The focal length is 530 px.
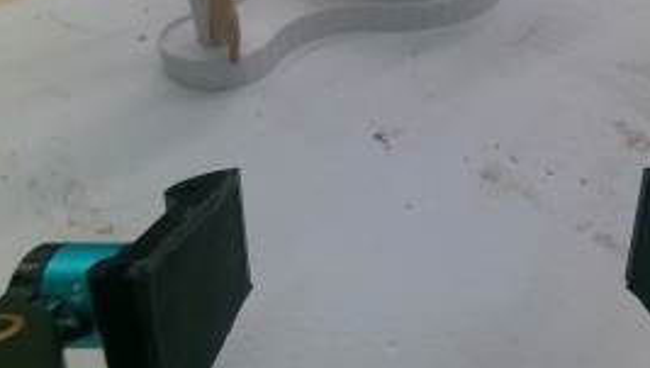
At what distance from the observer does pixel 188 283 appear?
0.083m

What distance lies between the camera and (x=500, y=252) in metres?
0.183

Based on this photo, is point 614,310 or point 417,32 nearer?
point 614,310

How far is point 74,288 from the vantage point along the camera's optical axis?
0.265 ft

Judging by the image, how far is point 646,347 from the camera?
15.3 centimetres

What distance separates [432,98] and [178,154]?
119 millimetres

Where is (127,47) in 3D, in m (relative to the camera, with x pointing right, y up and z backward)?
(-0.104, 0.073, -0.298)

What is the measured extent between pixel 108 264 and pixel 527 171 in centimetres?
18.0

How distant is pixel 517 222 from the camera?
19.3cm

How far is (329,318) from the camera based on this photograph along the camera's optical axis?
168 millimetres

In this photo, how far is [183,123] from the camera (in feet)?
0.809

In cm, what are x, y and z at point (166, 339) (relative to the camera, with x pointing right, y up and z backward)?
(-2.2, -2.2, -7.6)

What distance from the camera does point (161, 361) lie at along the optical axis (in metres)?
0.074

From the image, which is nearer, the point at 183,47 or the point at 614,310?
the point at 614,310

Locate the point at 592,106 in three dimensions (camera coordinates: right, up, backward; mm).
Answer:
(131, 38, -244)

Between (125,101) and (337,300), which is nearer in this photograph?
(337,300)

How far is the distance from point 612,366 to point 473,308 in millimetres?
45

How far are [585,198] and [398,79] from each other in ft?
0.366

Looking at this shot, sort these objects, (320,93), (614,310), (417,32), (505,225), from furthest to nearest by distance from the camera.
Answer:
(417,32), (320,93), (505,225), (614,310)

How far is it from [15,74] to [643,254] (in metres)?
0.292

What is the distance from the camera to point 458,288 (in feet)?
0.568

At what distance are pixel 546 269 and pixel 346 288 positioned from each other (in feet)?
0.231

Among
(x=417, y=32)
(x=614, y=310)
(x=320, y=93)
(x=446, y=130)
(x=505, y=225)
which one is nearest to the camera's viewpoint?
(x=614, y=310)
